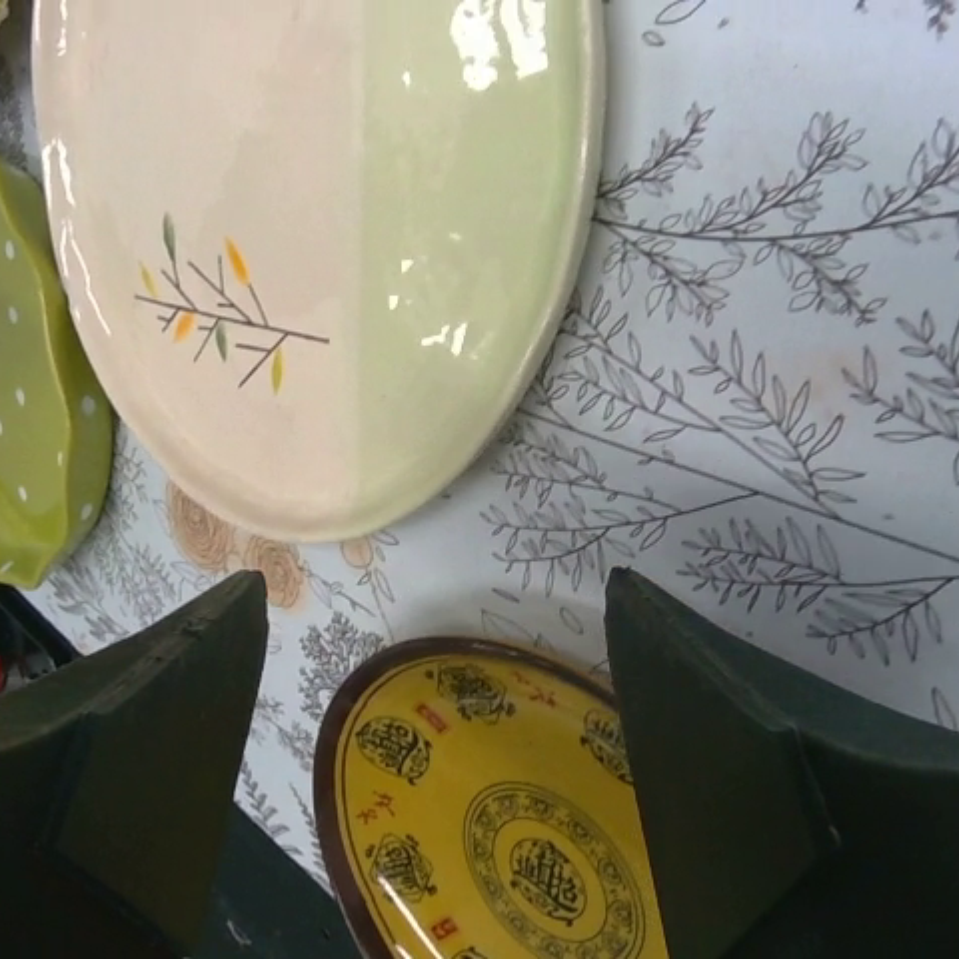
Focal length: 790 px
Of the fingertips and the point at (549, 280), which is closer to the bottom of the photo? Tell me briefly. The fingertips are nearer the bottom of the photo than the point at (549, 280).
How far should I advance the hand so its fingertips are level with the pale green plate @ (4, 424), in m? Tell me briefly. Something like 0.161 metres.
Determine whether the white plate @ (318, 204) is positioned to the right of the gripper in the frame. No
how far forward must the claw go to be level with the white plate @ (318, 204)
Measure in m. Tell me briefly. Approx. 0.099 metres.
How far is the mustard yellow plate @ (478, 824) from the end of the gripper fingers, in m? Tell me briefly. My estimate: 0.101 metres.
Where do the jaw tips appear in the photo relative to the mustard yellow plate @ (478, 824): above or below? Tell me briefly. The jaw tips appear above the mustard yellow plate @ (478, 824) in the photo.
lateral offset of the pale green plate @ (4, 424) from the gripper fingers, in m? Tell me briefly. From here, 0.193 metres left.
